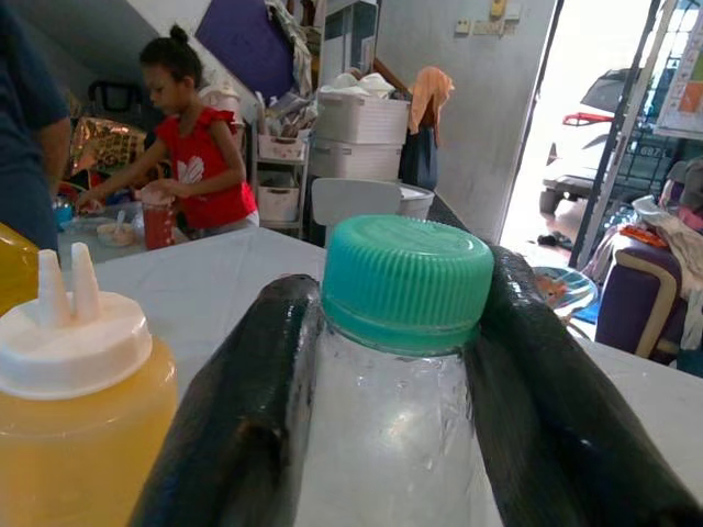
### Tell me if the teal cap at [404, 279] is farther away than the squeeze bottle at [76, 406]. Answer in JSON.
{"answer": false}

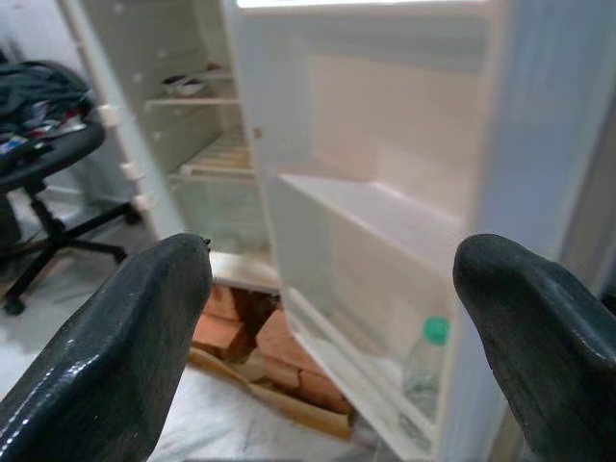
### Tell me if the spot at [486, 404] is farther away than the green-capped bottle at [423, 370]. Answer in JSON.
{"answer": false}

